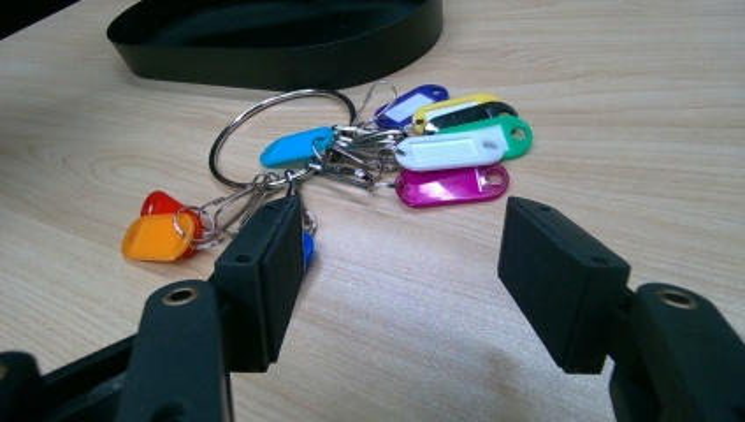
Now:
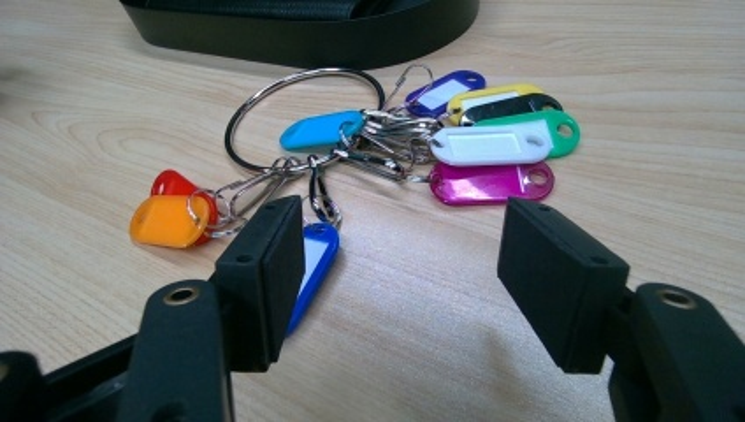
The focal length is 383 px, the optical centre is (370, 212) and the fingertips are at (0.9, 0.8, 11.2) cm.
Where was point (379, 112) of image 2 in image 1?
[349, 127]
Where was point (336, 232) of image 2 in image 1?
[311, 239]
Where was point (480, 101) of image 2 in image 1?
[442, 111]
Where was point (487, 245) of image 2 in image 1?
[449, 241]
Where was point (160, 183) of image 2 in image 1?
[149, 204]
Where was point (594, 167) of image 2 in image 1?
[546, 165]
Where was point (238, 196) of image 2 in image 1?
[220, 210]
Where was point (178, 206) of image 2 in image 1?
[165, 223]
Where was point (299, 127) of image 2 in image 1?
[277, 145]
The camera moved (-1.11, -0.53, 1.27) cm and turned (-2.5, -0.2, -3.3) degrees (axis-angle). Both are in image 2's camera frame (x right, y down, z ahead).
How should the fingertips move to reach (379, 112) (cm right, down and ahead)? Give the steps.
In image 1: (349, 127)
Lens distortion: small
Corrected for the turn = (349, 127) rotated by (2.5, 0.2, 3.3) degrees = (356, 108)
Shift in x = 356 - 379 = -23 px
Pixels from centre = 356 - 370 = -14 px
Depth = (focal length * move right - pixels from centre * move ahead) / shift = (383 * (-1.11) - (-14) * 1.27) / (-23) = (-425.13 - (-17.78)) / (-23) = -407.35 / (-23) = 17.7 cm
Right of the camera = (x - centre x) * depth / focal length = (379 - 370) * 17.7 / 383 = 0.4 cm
Down from the camera = (y - centre y) * depth / focal length = (112 - 212) * 17.7 / 383 = -4.6 cm
From the fingertips = (right, down, depth) - fingertips = (0.4, -4.6, 17.7) - (0.9, 0.8, 11.2) = (-0.5, -5.4, 6.5) cm
Would closing now pinch that exact spot? no
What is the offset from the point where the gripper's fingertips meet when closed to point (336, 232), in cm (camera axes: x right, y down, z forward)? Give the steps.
In image 1: (311, 239)
Lens distortion: small
Corrected for the turn = (311, 239) rotated by (2.5, 0.2, 3.3) degrees = (312, 219)
Shift in x = 312 - 336 = -24 px
Pixels from centre = 312 - 370 = -58 px
Depth = (focal length * move right - pixels from centre * move ahead) / shift = (383 * (-1.11) - (-58) * 1.27) / (-24) = (-425.13 - (-73.66)) / (-24) = -351.47 / (-24) = 14.6 cm
Right of the camera = (x - centre x) * depth / focal length = (336 - 370) * 14.6 / 383 = -1.3 cm
Down from the camera = (y - centre y) * depth / focal length = (232 - 212) * 14.6 / 383 = 0.8 cm
From the fingertips = (right, down, depth) - fingertips = (-1.3, 0.8, 14.6) - (0.9, 0.8, 11.2) = (-2.2, 0.0, 3.4) cm
Would closing now pinch that exact spot? no
